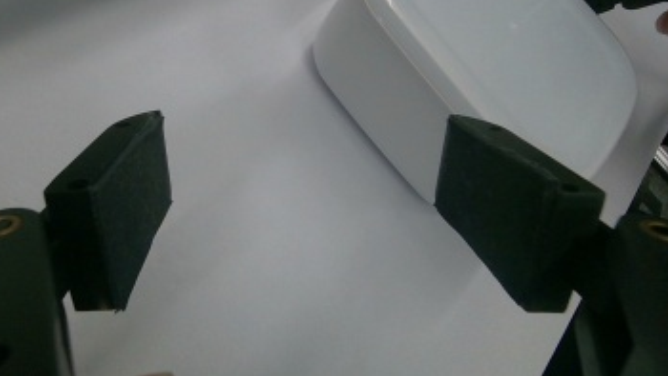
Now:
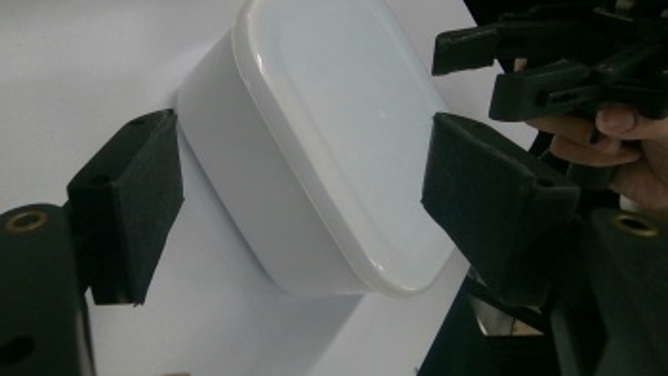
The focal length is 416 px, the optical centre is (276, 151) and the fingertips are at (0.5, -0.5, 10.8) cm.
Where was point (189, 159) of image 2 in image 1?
[328, 99]
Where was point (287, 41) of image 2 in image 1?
out of view
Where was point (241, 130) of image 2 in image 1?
[377, 63]
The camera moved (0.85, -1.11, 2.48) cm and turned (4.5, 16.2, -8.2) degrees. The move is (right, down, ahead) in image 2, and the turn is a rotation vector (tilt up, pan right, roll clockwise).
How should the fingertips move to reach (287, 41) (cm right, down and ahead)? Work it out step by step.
Same point in image 1: out of view, so can't triangulate
Depth by eye: about 14.4 cm
Right of the camera = (x - centre x) * depth / focal length = (287 - 276) * 14.4 / 416 = 0.4 cm
Down from the camera = (y - centre y) * depth / focal length = (41 - 151) * 14.4 / 416 = -3.8 cm
From the fingertips = (right, down, depth) - fingertips = (0.4, -3.8, 14.4) - (0.5, -0.5, 10.8) = (-0.1, -3.3, 3.6) cm
Would the fingertips close on that exact spot? no
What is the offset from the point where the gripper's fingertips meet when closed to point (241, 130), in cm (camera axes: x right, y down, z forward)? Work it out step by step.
Same point in image 1: (377, 63)
Lens distortion: small
Corrected for the turn = (377, 63) rotated by (-4.5, -16.2, 8.2) degrees = (266, 105)
Parallax in x = 266 - 241 = 25 px
Pixels from centre = 266 - 276 = -10 px
Depth = (focal length * move right - pixels from centre * move ahead) / parallax = (416 * 0.85 - (-10) * 2.48) / 25 = (353.6 - (-24.8)) / 25 = 378.4 / 25 = 15.1 cm
Right of the camera = (x - centre x) * depth / focal length = (241 - 276) * 15.1 / 416 = -1.3 cm
Down from the camera = (y - centre y) * depth / focal length = (130 - 151) * 15.1 / 416 = -0.8 cm
From the fingertips = (right, down, depth) - fingertips = (-1.3, -0.8, 15.1) - (0.5, -0.5, 10.8) = (-1.8, -0.3, 4.3) cm
Would the fingertips close on that exact spot? no
